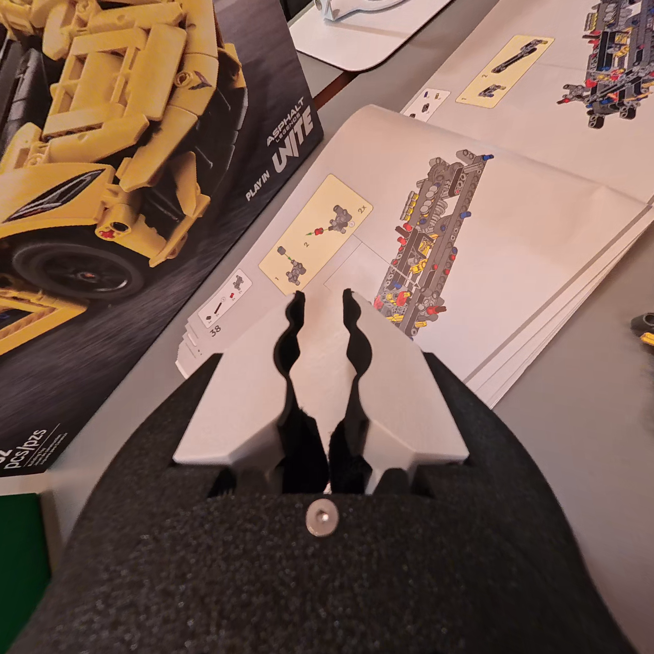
real distance the spot at (x=26, y=543) to the spot at (x=71, y=332) (cm) = 15.5
distance the spot at (x=229, y=263) to the spot at (x=1, y=619) (cm) = 26.7
farther of the spot at (x=1, y=619) and the spot at (x=26, y=543) = spot at (x=26, y=543)
sensor-to-spot at (x=564, y=375) distance (cm) = 14.6
